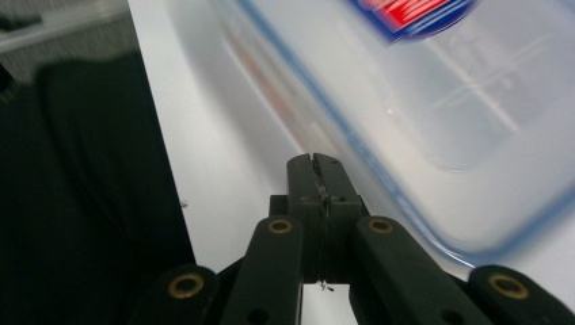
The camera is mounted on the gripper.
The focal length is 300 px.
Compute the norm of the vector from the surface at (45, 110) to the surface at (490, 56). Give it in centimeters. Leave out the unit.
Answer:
36.1
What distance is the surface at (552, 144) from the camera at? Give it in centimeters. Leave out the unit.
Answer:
17.6
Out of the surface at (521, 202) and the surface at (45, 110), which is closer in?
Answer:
surface at (521, 202)
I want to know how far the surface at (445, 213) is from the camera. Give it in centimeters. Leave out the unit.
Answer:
16.3
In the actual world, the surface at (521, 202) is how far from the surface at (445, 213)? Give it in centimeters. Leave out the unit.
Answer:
4.5
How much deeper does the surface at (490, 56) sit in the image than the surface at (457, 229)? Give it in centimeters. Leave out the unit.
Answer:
3.5
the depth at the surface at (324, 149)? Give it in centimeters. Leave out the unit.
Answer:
17.2
